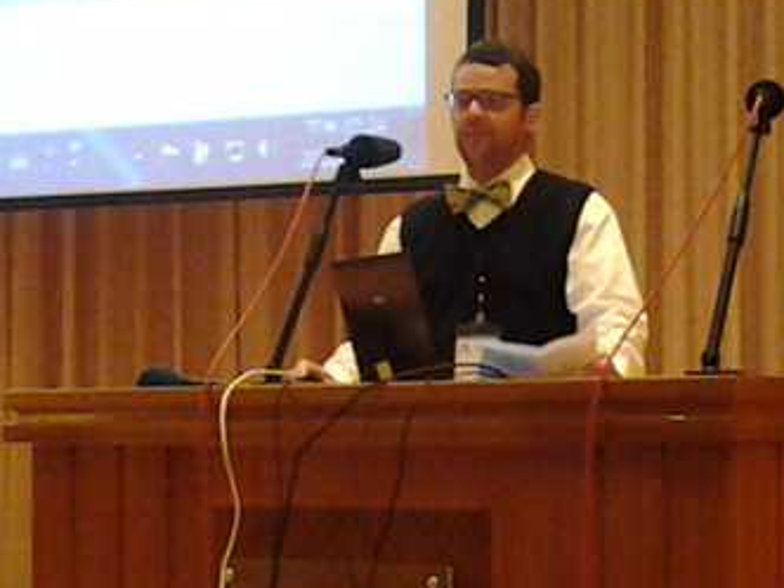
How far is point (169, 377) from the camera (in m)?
4.801
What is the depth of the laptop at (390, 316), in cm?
475.9
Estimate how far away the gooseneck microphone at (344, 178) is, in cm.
514.6
